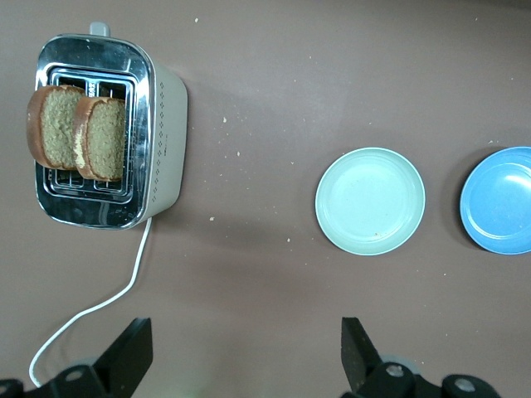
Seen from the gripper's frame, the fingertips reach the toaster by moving 8 inches to the left, 8 inches up and 10 inches forward.
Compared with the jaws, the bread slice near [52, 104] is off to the left.
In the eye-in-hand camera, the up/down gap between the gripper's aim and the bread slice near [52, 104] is 6 inches up.
